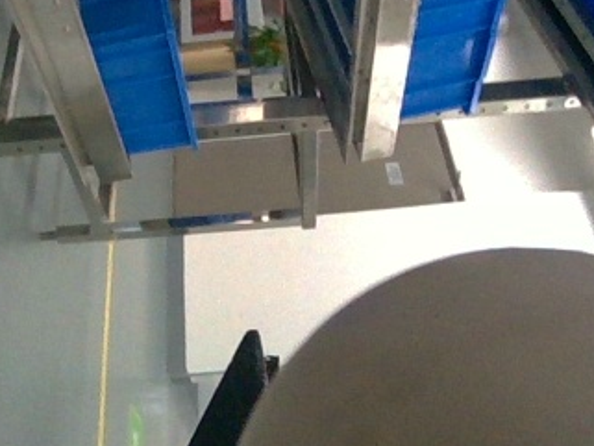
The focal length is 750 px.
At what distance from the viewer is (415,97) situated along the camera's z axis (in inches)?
57.50

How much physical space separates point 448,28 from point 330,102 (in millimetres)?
393

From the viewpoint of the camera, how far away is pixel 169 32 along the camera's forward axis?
49.86 inches

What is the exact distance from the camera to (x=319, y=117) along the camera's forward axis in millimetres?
1657

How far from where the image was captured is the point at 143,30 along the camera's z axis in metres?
1.268

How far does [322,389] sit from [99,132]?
138.3 cm

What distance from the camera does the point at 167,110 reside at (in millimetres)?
1432

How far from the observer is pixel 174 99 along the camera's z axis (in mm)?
1405

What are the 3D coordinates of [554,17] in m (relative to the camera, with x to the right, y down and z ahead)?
(0.592, -0.479, 1.739)

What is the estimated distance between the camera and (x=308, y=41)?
5.693 feet

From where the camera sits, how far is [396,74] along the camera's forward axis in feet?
4.446

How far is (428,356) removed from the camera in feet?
0.284

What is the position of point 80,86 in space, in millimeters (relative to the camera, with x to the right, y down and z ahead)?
(-385, -244, 1286)

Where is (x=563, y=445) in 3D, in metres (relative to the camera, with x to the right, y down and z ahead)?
(0.026, 0.022, 0.077)
